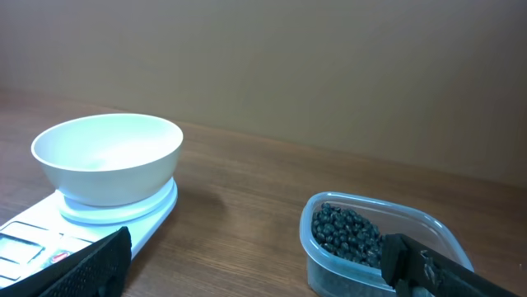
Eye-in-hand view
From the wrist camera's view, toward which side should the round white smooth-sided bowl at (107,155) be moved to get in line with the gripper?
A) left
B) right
B) right
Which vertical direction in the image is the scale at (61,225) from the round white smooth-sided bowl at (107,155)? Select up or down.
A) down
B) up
A) down
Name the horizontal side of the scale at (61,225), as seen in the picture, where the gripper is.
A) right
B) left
A) right
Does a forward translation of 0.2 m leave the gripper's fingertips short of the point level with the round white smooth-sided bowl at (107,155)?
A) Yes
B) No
A) Yes
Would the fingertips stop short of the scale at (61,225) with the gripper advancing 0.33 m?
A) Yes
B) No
B) No
